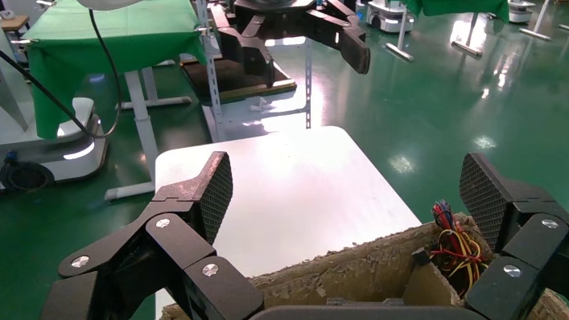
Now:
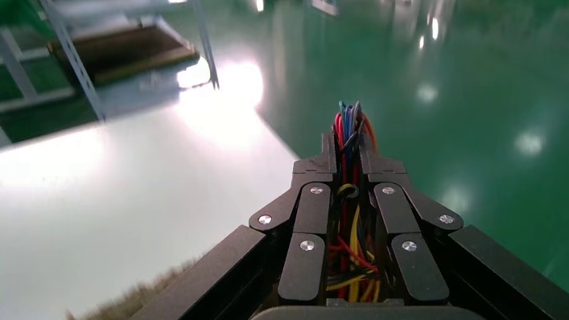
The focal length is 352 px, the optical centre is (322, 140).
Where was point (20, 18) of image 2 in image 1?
[189, 49]
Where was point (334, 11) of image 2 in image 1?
[407, 54]
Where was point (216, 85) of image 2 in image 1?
[308, 115]
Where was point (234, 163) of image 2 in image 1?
[348, 182]
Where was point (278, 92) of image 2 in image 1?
[352, 124]
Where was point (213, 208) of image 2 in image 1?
[336, 212]
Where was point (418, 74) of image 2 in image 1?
[484, 124]
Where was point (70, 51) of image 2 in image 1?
[212, 76]
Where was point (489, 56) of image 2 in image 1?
[556, 117]
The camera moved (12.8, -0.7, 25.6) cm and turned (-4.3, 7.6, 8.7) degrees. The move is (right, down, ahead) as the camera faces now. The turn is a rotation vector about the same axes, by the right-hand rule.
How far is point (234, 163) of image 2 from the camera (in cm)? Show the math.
Same point in image 1: (348, 182)
Lens distortion: small
Corrected for the turn = (348, 182) rotated by (4.3, -7.6, -8.7) degrees = (305, 155)
Parallax in x = 305 - 234 = 71 px
Pixels from centre = 305 - 322 = -17 px
Depth = (focal length * move right - pixels from centre * move ahead) / parallax = (352 * 12.8 - (-17) * 25.6) / 71 = (4505.6 - (-435.2)) / 71 = 4940.8 / 71 = 69.6 cm
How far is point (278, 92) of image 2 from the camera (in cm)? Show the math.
Same point in image 1: (352, 124)
Lens distortion: small
Corrected for the turn = (352, 124) rotated by (4.3, -7.6, -8.7) degrees = (301, 97)
Parallax in x = 301 - 278 = 23 px
Pixels from centre = 301 - 322 = -21 px
Depth = (focal length * move right - pixels from centre * move ahead) / parallax = (352 * 12.8 - (-21) * 25.6) / 23 = (4505.6 - (-537.6)) / 23 = 5043.2 / 23 = 219.3 cm
